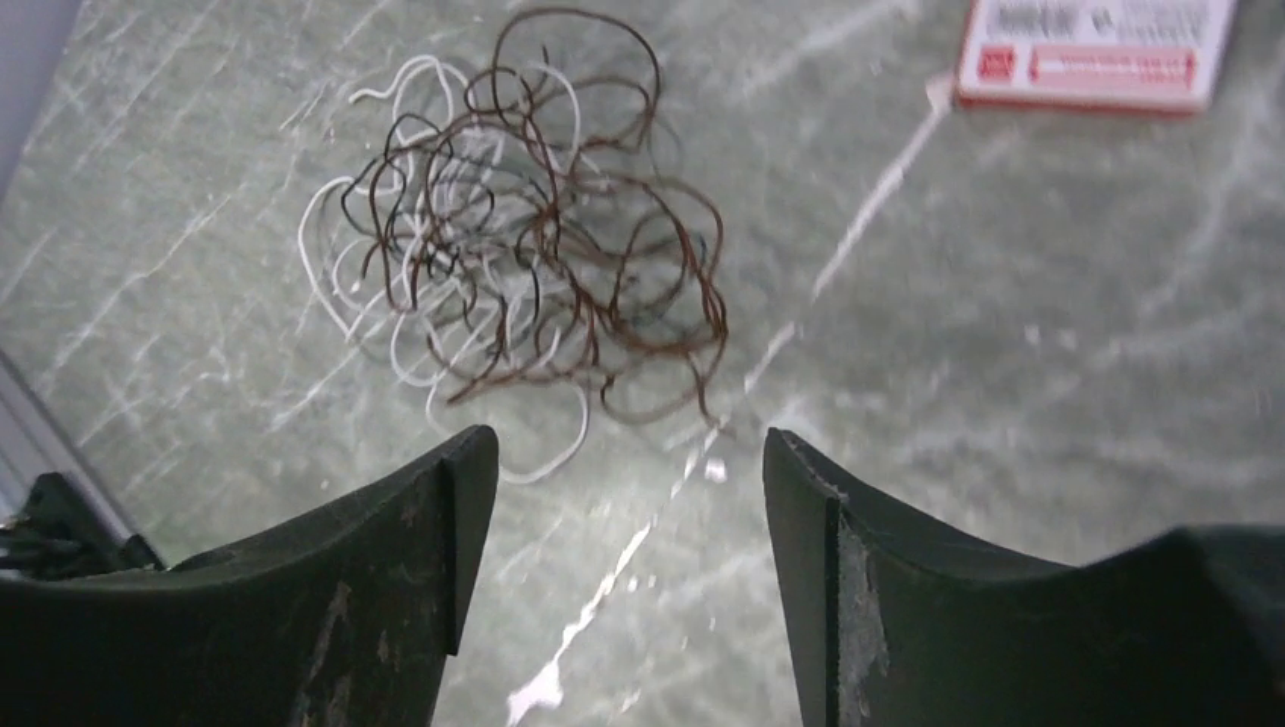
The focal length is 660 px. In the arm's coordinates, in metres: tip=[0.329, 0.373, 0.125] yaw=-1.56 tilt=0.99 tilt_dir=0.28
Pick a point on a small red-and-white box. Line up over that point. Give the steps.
Small red-and-white box: pixel (1069, 53)
Spot straight below the gripper: (749, 426)
Error right in the picture ≈ 0.107 m
Error up in the picture ≈ 0.118 m
Picture right, in the arm's axes = (cos(yaw), sin(yaw)) = (cos(-1.56), sin(-1.56)) = (0.011, -1.000)
Picture up, in the arm's axes = (-sin(yaw), cos(yaw)) = (1.000, 0.011)
Move = error right × picture right + error up × picture up = 0.107 × (0.011, -1.000) + 0.118 × (1.000, 0.011) = (0.119, -0.106) m
New position = tip + move = (0.329, 0.373) + (0.119, -0.106) = (0.448, 0.267) m
Length of the move = √(0.119² + (-0.106)²) = 0.159 m
Lined up before moving (within 0.02 m)? 0.159 ≥ 0.02, so no
